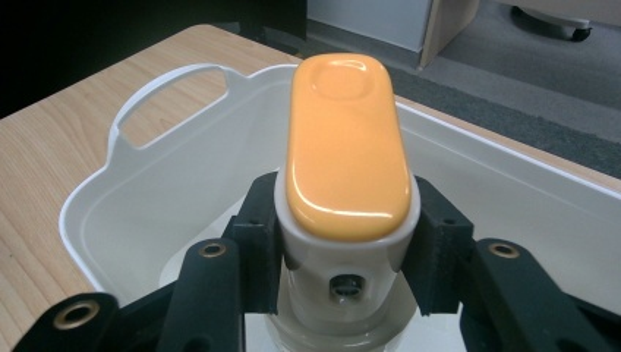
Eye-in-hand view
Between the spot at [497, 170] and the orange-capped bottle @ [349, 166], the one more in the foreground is the orange-capped bottle @ [349, 166].
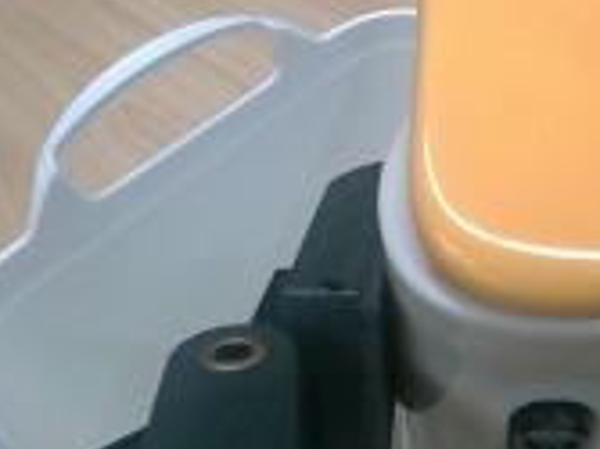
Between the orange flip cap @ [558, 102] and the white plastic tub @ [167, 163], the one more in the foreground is the orange flip cap.
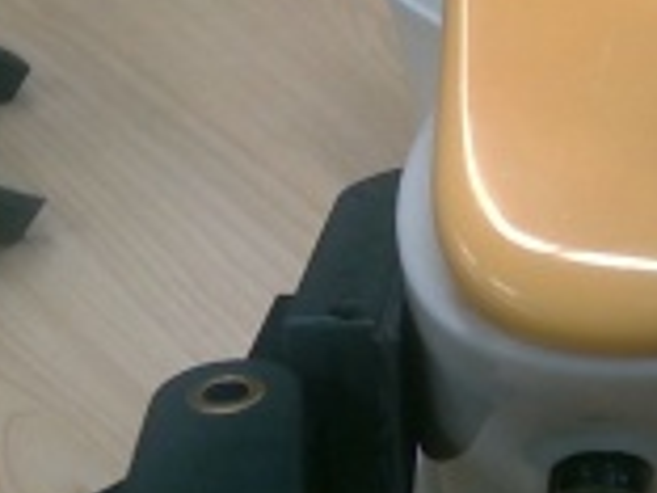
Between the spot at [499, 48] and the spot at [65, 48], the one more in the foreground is the spot at [499, 48].
